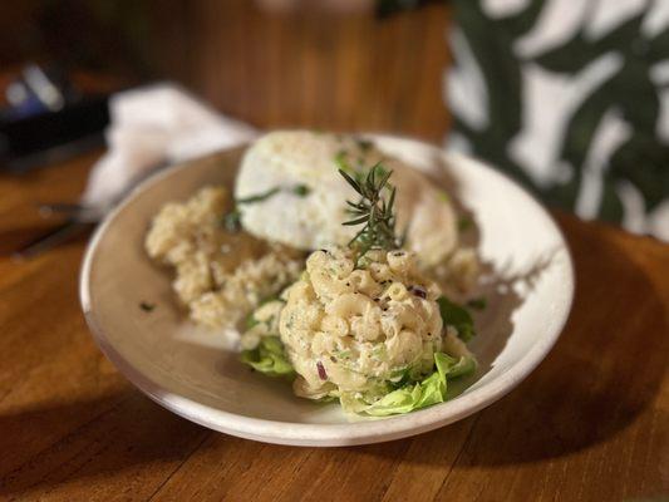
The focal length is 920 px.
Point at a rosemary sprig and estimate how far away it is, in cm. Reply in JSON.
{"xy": [372, 211], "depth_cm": 43.5}
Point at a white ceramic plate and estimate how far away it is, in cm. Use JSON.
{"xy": [272, 404], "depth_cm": 43.8}
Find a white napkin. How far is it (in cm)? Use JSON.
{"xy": [156, 137], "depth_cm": 69.2}
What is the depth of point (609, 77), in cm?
84.4
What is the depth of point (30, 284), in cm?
52.2
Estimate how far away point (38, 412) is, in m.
0.444
